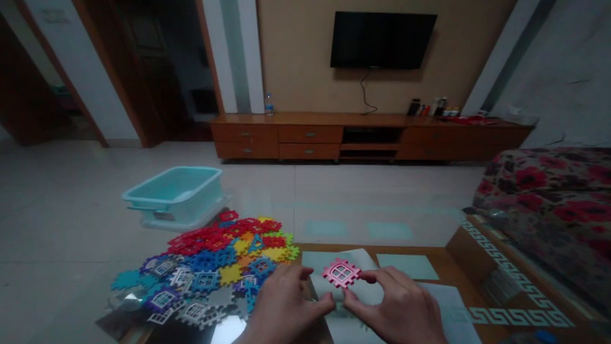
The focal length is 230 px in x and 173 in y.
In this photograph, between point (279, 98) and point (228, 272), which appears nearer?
point (228, 272)

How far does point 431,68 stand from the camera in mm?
1957

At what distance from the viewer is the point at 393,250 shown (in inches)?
38.88

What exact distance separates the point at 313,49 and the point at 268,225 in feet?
6.085

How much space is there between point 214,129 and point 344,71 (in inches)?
48.24

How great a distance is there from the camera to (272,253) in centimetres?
50.5

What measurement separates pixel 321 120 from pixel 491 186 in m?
1.349

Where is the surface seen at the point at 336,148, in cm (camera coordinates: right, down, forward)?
(26.9, -26.2, 199.7)

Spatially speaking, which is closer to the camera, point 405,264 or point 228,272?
point 228,272

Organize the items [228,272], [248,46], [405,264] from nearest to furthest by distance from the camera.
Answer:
[228,272] → [405,264] → [248,46]

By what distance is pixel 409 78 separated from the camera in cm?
199.9

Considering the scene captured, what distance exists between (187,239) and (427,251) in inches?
37.17

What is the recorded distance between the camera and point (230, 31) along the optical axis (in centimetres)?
169.9

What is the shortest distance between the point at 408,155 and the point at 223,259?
179.0 centimetres

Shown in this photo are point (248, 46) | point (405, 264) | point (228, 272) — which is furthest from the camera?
point (248, 46)

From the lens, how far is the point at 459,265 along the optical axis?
85.4 cm

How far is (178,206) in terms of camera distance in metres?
0.591

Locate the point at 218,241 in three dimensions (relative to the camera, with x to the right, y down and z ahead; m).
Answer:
(-0.209, 0.221, 0.532)

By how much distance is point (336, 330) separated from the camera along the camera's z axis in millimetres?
525

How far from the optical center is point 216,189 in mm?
725

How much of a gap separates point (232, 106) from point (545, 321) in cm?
230.3

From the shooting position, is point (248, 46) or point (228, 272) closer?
point (228, 272)

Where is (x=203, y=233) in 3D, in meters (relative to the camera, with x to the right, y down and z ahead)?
(-0.262, 0.210, 0.570)
